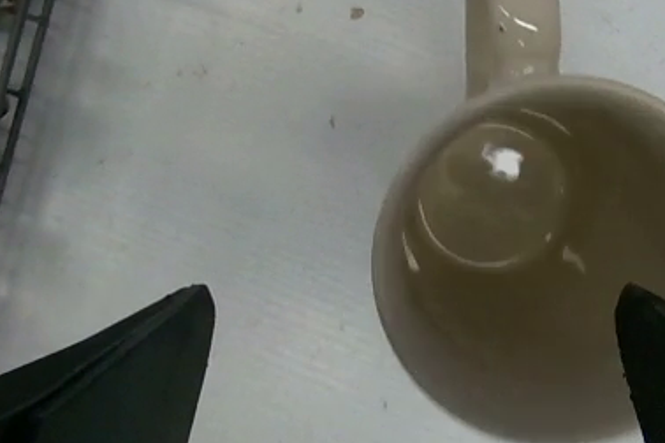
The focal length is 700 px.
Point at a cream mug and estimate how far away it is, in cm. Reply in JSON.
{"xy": [563, 188], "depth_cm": 28.8}
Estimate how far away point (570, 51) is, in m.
0.293
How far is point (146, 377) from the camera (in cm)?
11.2
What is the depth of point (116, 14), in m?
0.284
